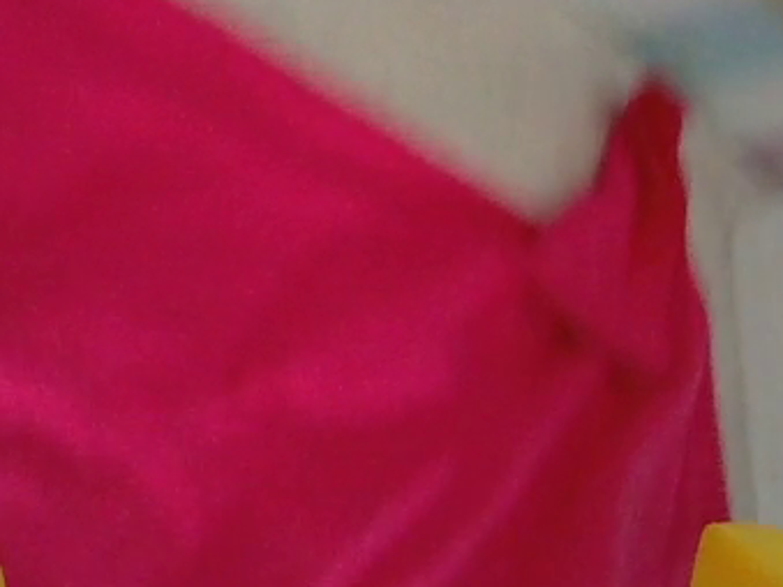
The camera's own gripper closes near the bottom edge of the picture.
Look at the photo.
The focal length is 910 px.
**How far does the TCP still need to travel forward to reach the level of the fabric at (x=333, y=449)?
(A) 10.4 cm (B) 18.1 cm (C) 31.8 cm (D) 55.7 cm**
(B)

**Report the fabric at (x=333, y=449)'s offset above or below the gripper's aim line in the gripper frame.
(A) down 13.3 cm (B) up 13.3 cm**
(A)

